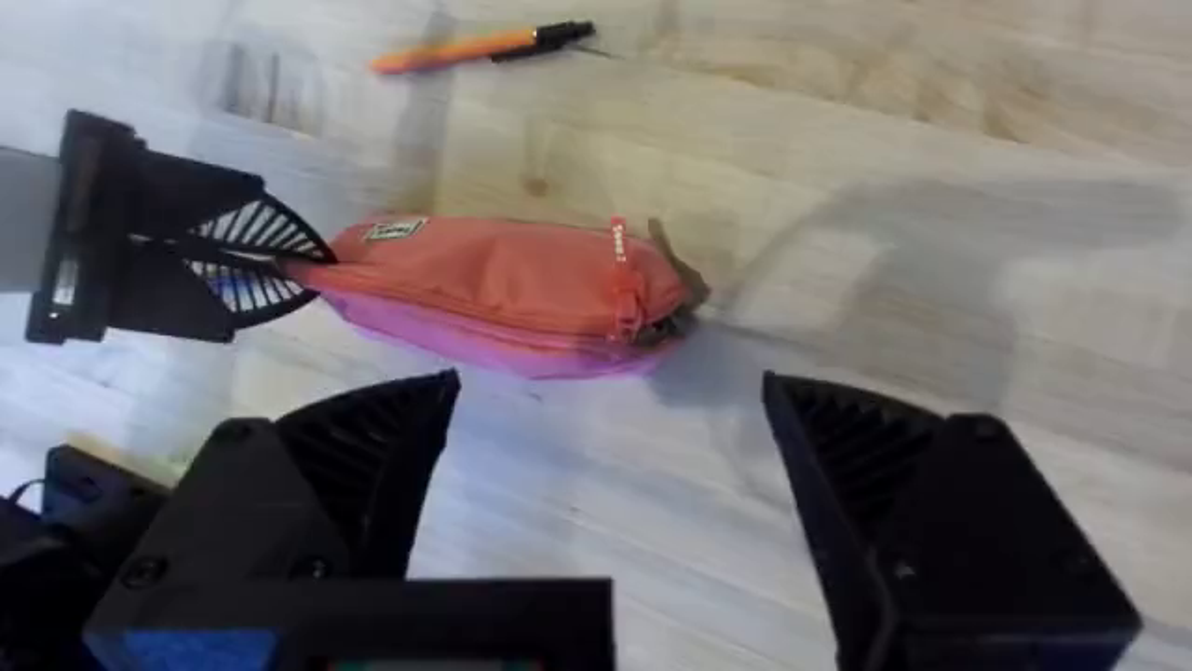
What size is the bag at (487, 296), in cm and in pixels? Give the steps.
Actual size ≈ 21.1 cm
Opposite edges: (320, 295), (702, 299)
Size in the image = sqrt((702 - 320)^2 + (299 - 295)^2) = 382 px
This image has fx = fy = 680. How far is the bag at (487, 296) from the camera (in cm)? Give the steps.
Distance = focal length * actual size / size in the image = 680 * 21.1 / 382 = 37.6 cm
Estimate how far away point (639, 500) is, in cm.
42.1
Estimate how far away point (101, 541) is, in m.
0.47
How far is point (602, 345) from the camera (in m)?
0.33
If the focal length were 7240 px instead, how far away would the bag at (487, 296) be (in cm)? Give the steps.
Distance = focal length * actual size / size in the image = 7240 * 21.1 / 382 = 399.9 cm
